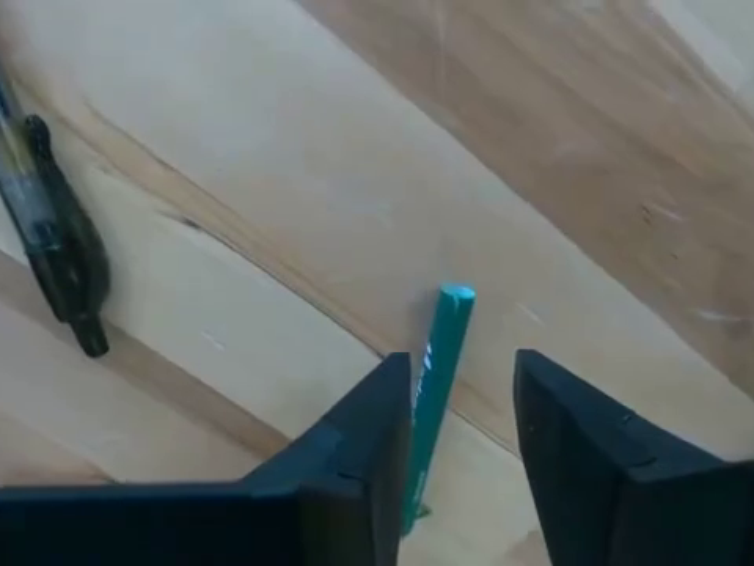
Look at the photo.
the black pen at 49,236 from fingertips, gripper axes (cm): 9.2 left; 2.6 up; 1.3 forward
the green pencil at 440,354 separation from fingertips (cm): 1.8
